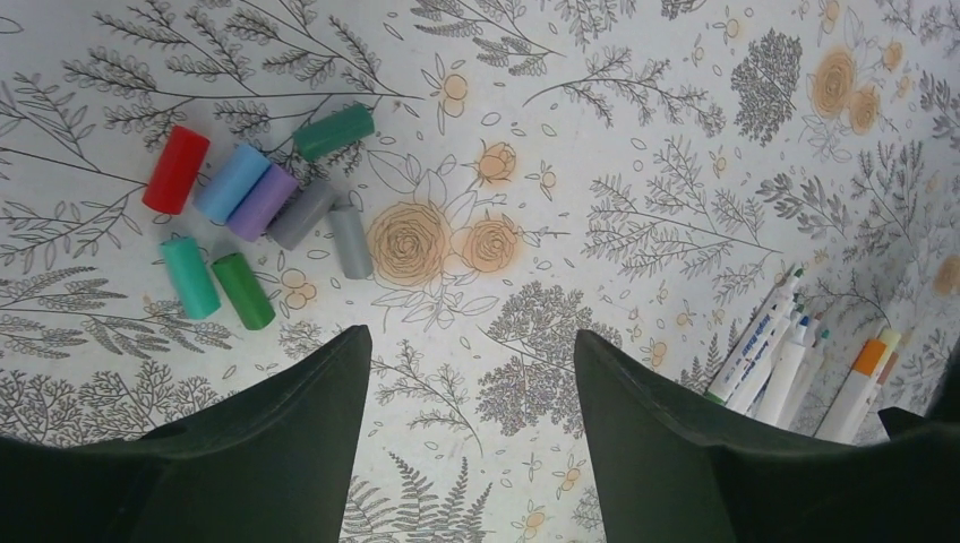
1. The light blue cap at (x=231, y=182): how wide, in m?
around 0.013 m
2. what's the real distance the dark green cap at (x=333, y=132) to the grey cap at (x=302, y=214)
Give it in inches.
around 1.3 in
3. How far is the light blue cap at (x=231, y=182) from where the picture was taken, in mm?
around 177 mm
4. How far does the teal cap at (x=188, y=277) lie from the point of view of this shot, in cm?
around 18.1 cm
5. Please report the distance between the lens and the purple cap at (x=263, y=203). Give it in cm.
around 18.4 cm
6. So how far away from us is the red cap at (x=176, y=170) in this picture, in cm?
around 16.9 cm
